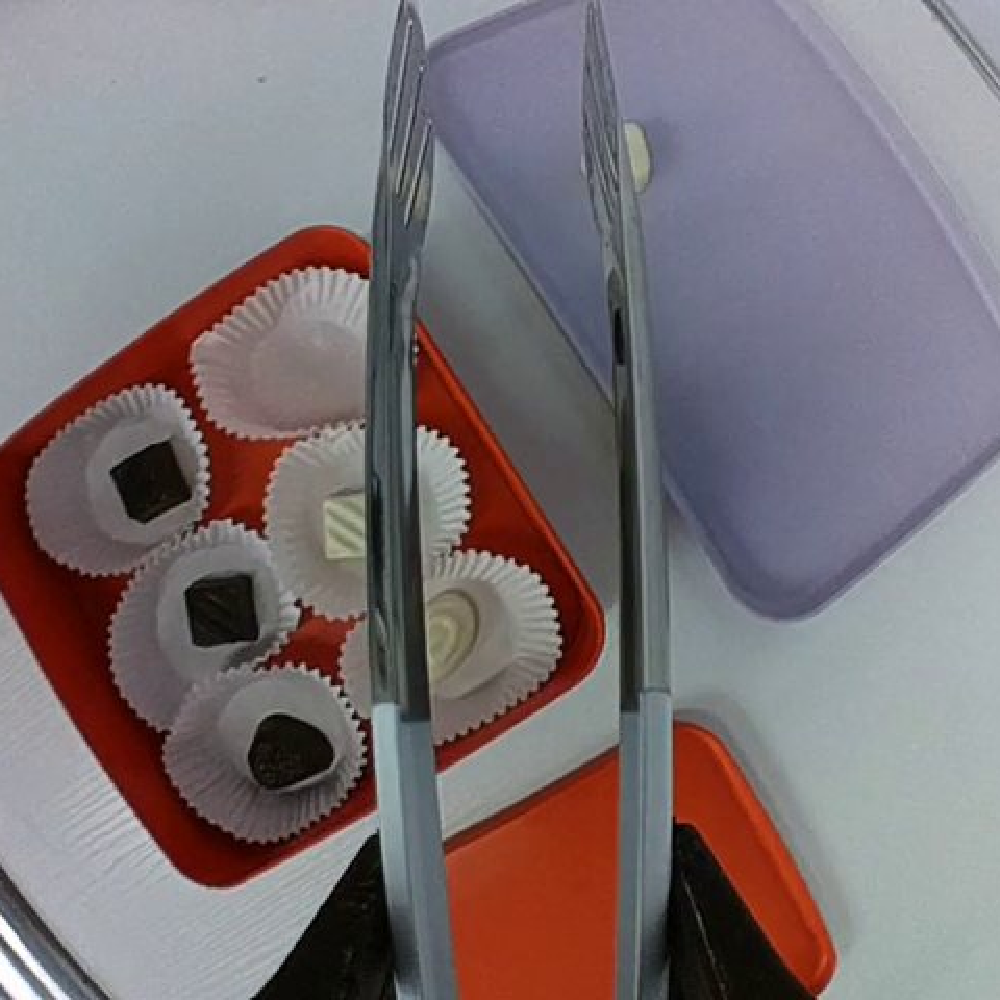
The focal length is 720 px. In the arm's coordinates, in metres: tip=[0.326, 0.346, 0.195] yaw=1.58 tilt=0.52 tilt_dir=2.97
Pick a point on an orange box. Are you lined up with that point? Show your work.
Orange box: pixel (26, 451)
Spot straight below the gripper: (477, 658)
Offset right in the picture ≈ -0.178 m
Offset up in the picture ≈ 0.082 m
Picture right, in the arm's axes = (cos(yaw), sin(yaw)) = (cos(1.58), sin(1.58)) = (-0.009, 1.000)
Picture up, in the arm's axes = (-sin(yaw), cos(yaw)) = (-1.000, -0.009)
Move = offset right * picture right + offset up * picture up = -0.178 * (-0.009, 1.000) + 0.082 * (-1.000, -0.009) = (-0.080, -0.179) m
Goal = tip + move = (0.326, 0.346) + (-0.080, -0.179) = (0.246, 0.167) m
Length of the move = sqrt((-0.080)^2 + (-0.179)^2) = 0.196 m
Lined up (within 0.02 m)? 0.196 >= 0.02, so no
